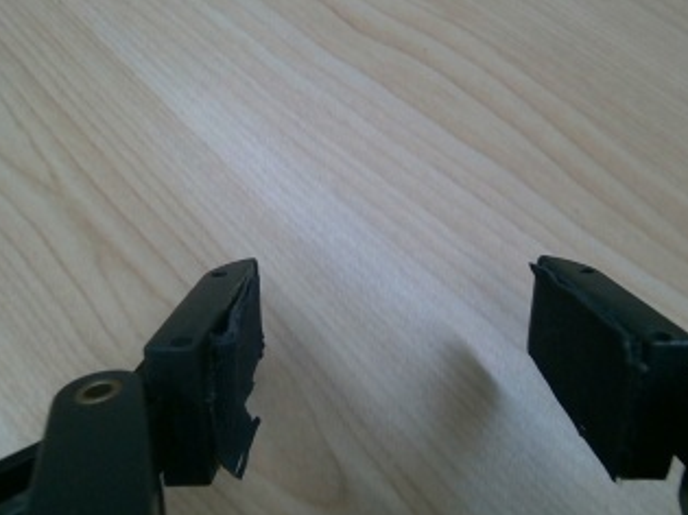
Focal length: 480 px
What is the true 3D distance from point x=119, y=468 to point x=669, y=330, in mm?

roughly 72 mm

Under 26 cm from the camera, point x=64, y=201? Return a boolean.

True

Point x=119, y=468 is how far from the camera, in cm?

Its depth is about 5.1 cm.

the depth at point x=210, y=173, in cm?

Close to 13.1 cm.

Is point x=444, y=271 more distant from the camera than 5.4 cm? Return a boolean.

True

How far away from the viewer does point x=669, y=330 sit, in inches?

Its depth is about 2.6 in.

